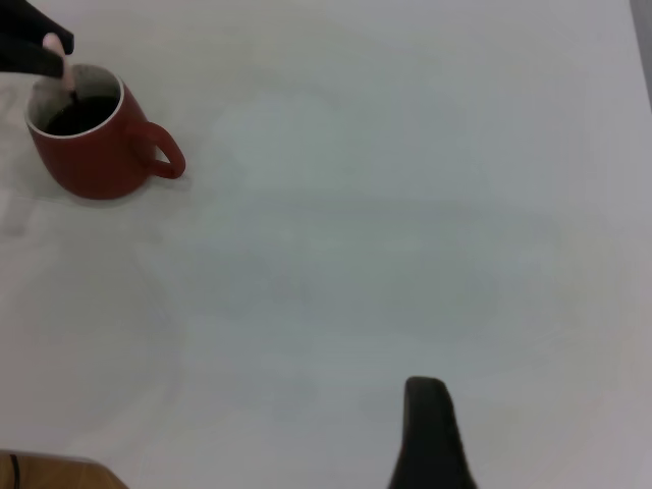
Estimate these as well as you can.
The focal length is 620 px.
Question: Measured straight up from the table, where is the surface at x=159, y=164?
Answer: 2.6 cm

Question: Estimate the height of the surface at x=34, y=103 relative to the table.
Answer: 8.1 cm

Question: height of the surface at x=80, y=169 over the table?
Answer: 5.3 cm

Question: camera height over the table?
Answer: 48.1 cm

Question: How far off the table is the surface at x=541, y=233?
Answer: 0.0 cm

